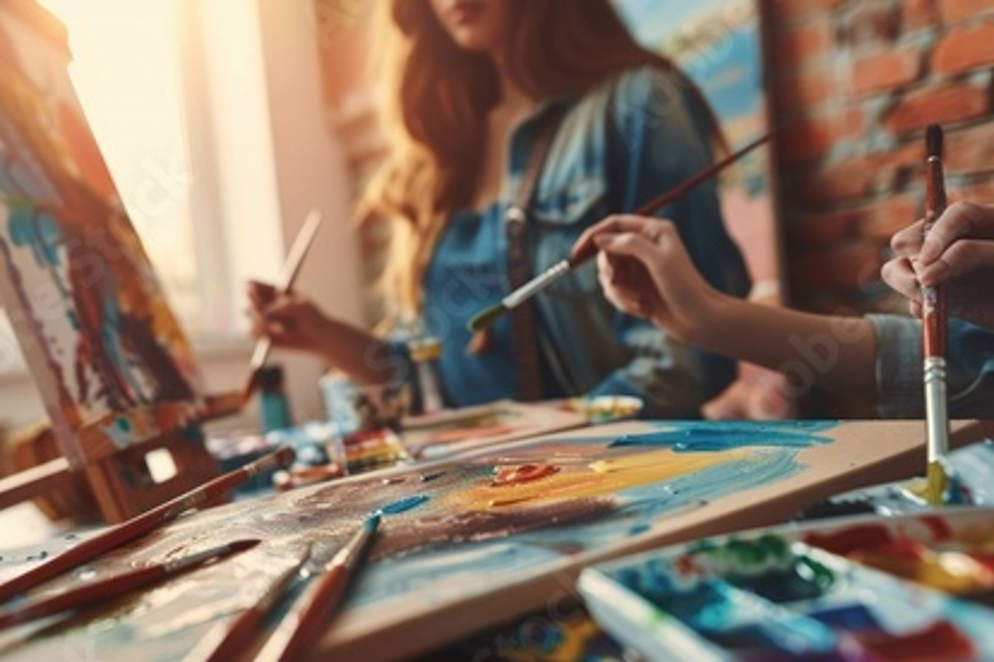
Could you estimate how far the paintbrush located at (937, 332) is from the camera?
A) 383 mm
B) 827 mm
-> B) 827 mm
Is pixel (704, 329) farther from the camera than pixel (747, 3)?
A) No
B) Yes
-> A) No
How much farther from the camera is pixel (721, 176) than pixel (719, 555)?
A) 519 mm
B) 833 mm
-> B) 833 mm
